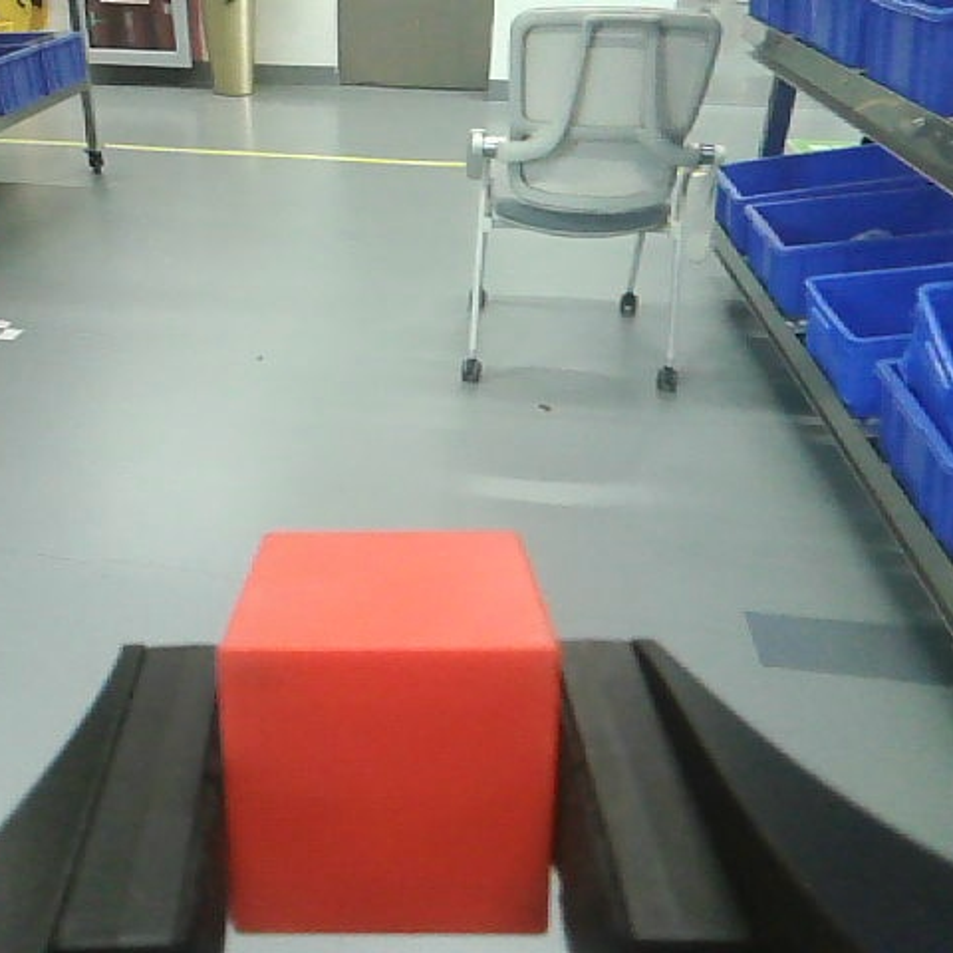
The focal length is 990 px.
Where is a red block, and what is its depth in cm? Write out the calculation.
Position in the image: (390, 660)
Edges: (223, 732), (556, 732)
Apparent size = 556 - 223 = 333 px
Real size ≈ 3.3 cm
Depth = focal length × real size / apparent size = 990 × 3.3 / 333 = 9.8 cm
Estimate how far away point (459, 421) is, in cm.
218.3
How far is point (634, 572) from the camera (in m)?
1.72
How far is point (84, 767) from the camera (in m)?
0.09
